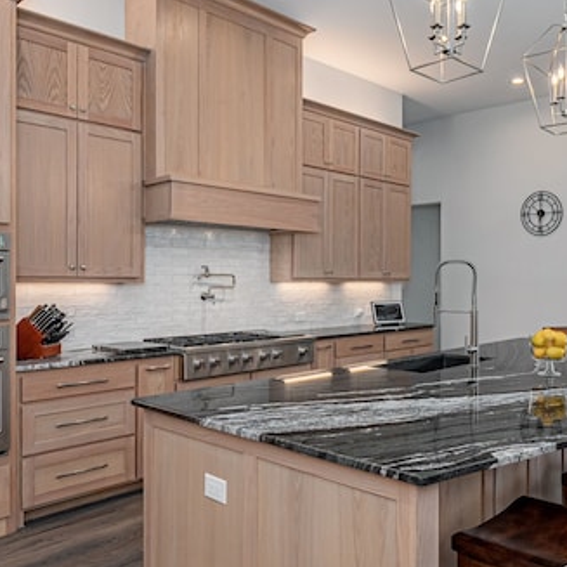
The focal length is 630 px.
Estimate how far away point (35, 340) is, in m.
3.461
